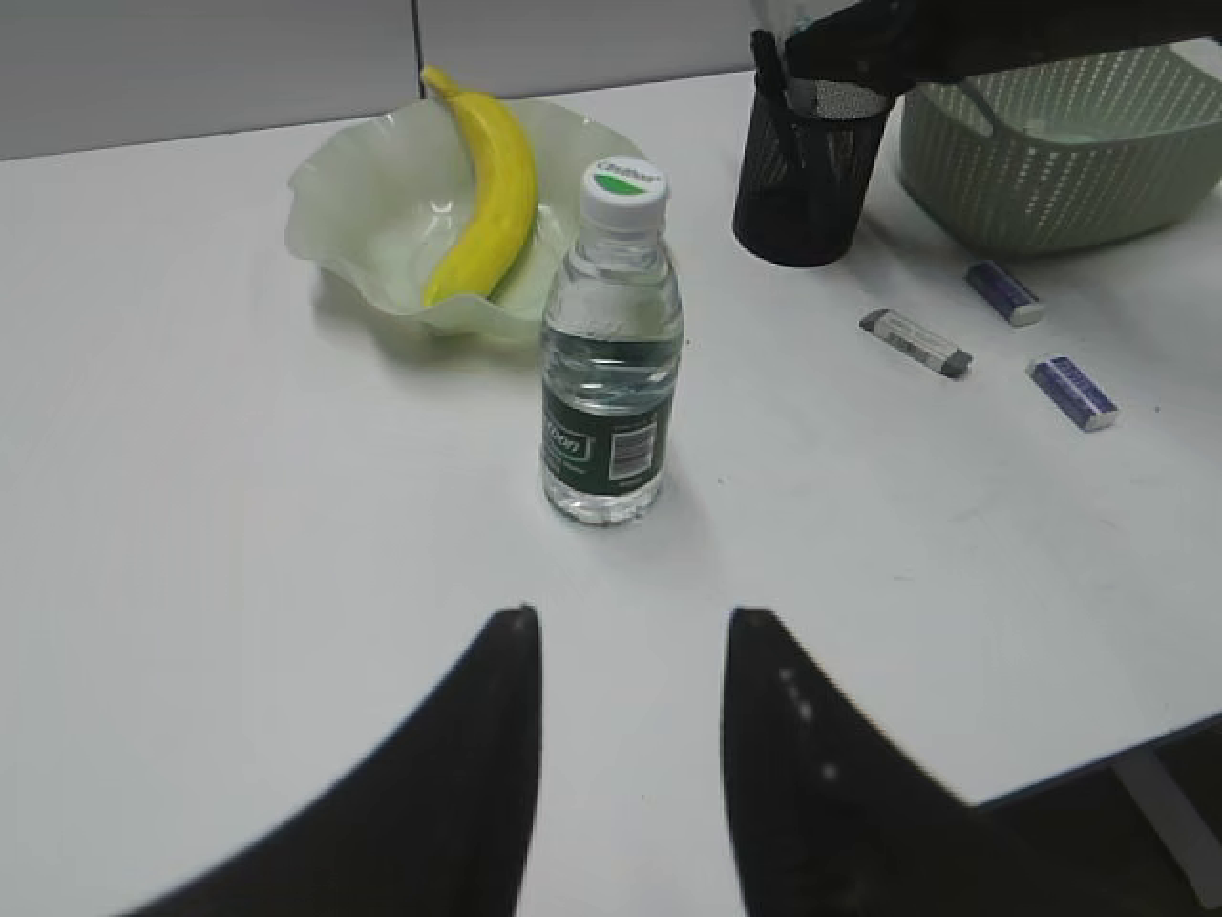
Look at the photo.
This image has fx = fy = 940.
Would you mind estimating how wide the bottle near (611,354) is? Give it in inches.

2.2 in

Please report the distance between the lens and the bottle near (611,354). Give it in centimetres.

36.2 cm

